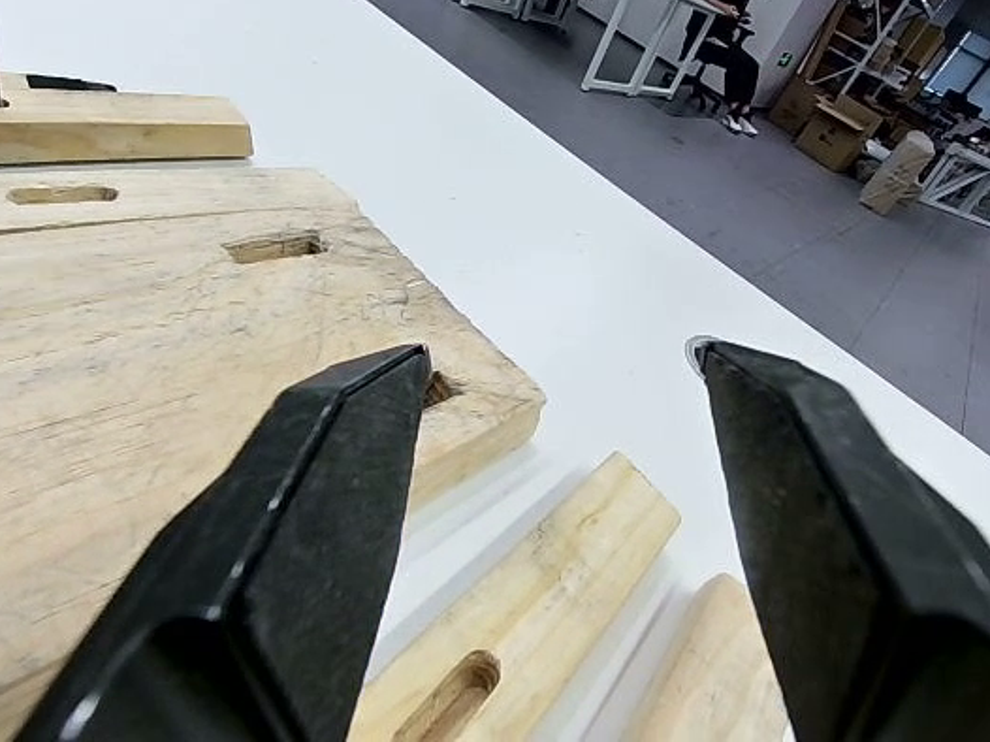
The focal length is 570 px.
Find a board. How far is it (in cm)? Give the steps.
Location: (490, 665)
Edge pixels: (475, 584), (567, 681)
Span in the image = √((567 − 475)² + (681 − 584)²) = 134 px
True span ≈ 3.4 cm
Distance from the camera = focal length × true span ÷ span in the image = 570 × 3.4 ÷ 134 = 14.5 cm
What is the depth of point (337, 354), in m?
0.20
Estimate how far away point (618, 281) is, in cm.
37.1
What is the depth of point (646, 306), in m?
0.36
